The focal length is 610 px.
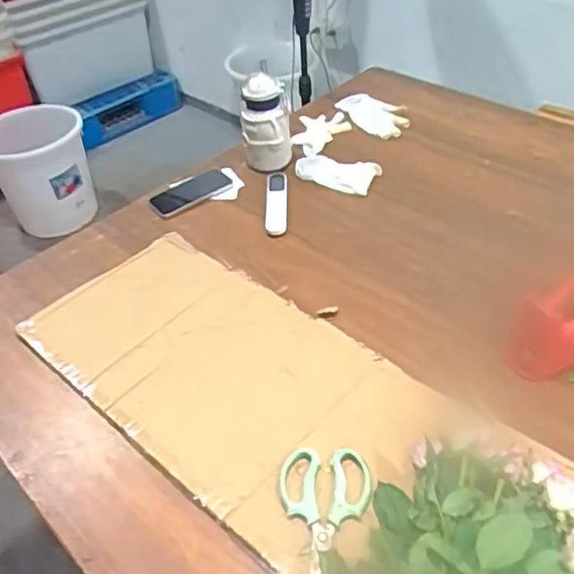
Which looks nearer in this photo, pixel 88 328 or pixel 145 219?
pixel 88 328

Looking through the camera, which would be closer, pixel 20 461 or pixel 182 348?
pixel 20 461

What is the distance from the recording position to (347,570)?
620mm

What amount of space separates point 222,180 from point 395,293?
463 millimetres

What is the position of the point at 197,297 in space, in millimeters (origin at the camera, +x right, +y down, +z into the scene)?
(-138, 16, 951)

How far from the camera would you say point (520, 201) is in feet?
4.012

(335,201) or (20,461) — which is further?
(335,201)

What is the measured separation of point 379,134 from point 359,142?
0.092 m

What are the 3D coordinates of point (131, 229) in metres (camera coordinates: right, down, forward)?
(-0.284, -0.105, 1.124)

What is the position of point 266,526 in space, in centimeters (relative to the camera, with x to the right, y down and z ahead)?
(-2.2, 25.8, 66.2)

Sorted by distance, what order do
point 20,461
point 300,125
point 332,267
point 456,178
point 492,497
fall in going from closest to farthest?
point 492,497
point 20,461
point 332,267
point 456,178
point 300,125

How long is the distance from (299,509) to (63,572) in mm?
934

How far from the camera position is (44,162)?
2.296 m

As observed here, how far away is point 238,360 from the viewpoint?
0.854 m

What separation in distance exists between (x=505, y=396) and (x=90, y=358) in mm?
572

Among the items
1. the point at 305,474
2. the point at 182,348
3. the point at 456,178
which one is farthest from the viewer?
the point at 456,178

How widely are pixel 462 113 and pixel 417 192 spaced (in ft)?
1.572

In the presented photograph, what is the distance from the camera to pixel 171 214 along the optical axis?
3.886 feet

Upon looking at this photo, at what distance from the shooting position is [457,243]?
107.2 cm

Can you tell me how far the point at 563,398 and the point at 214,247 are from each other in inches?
24.04

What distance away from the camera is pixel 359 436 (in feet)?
2.479

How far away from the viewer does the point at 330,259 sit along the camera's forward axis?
104.0cm

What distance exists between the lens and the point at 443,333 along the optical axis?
2.969 feet
